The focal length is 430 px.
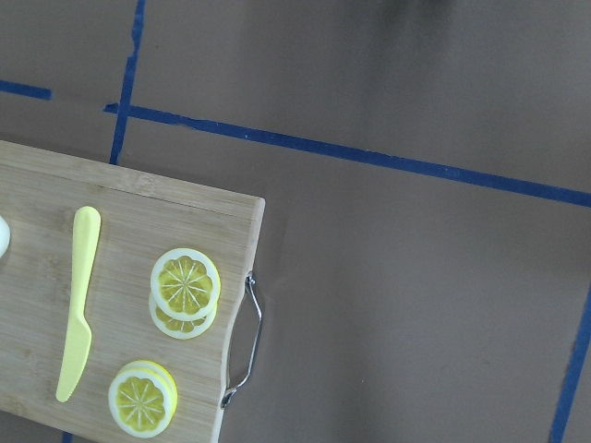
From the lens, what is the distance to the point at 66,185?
0.36 meters

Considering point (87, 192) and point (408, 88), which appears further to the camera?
point (87, 192)

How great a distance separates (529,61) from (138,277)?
35.0cm

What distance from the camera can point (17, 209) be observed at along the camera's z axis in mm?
374

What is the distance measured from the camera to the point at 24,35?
15.04 inches

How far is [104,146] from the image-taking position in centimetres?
37.5

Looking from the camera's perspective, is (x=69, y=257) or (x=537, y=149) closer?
(x=537, y=149)

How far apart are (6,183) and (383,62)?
33.9 cm

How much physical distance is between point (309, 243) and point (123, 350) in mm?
184

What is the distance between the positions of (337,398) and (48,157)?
0.32 m

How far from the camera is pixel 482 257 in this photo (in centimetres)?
32.9

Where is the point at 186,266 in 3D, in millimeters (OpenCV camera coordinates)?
(-89, 37, 344)

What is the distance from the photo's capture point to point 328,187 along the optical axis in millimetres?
345

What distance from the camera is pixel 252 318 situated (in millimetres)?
359

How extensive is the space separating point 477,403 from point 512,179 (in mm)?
177

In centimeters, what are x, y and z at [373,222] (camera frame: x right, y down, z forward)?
(6.1, 0.2, 34.1)

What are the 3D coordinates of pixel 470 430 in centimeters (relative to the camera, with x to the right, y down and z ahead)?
(13.8, 16.7, 33.8)

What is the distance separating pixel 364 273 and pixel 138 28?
0.28 meters

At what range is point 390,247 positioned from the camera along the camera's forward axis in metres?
0.34

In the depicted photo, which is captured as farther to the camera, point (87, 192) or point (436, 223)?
point (87, 192)

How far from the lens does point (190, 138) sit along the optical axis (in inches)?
14.24
